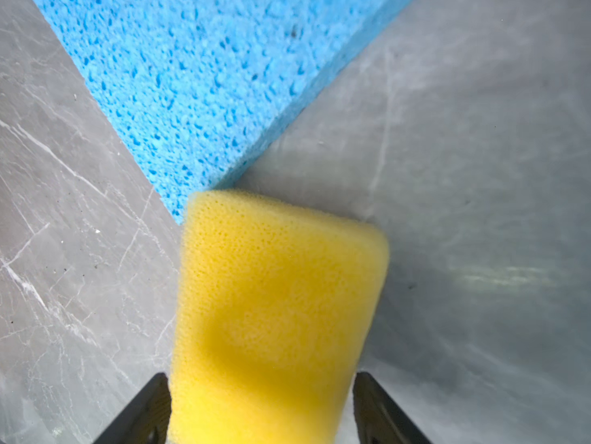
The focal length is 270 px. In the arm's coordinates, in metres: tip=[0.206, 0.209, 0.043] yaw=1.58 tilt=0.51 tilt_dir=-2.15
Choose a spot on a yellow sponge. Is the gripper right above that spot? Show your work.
Yellow sponge: pixel (284, 267)
Going straight down, the gripper lands at: (260, 382)
Offset right in the picture ≈ 0.007 m
Offset up in the picture ≈ 0.040 m
Picture right, in the arm's axes = (cos(yaw), sin(yaw)) = (cos(1.58), sin(1.58)) = (-0.009, 1.000)
Picture up, in the arm's axes = (-sin(yaw), cos(yaw)) = (-1.000, -0.009)
Move = offset right * picture right + offset up * picture up = 0.007 * (-0.009, 1.000) + 0.040 * (-1.000, -0.009) = (-0.040, 0.007) m
Target = tip + move = (0.206, 0.209) + (-0.040, 0.007) = (0.166, 0.216) m
Distance to move = sqrt((-0.040)^2 + 0.007^2) = 0.041 m
Lined up (within 0.02 m)? 0.041 >= 0.02, so no
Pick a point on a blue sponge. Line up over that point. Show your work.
Blue sponge: pixel (204, 72)
Going straight down, the gripper lands at: (260, 382)
Offset right in the picture ≈ -0.029 m
Offset up in the picture ≈ 0.101 m
Picture right, in the arm's axes = (cos(yaw), sin(yaw)) = (cos(1.58), sin(1.58)) = (-0.009, 1.000)
Picture up, in the arm's axes = (-sin(yaw), cos(yaw)) = (-1.000, -0.009)
Move = offset right * picture right + offset up * picture up = -0.029 * (-0.009, 1.000) + 0.101 * (-1.000, -0.009) = (-0.101, -0.030) m
Target = tip + move = (0.206, 0.209) + (-0.101, -0.030) = (0.105, 0.179) m
Distance to move = sqrt((-0.101)^2 + (-0.030)^2) = 0.105 m
Already lined up (within 0.02 m)? 0.105 >= 0.02, so no
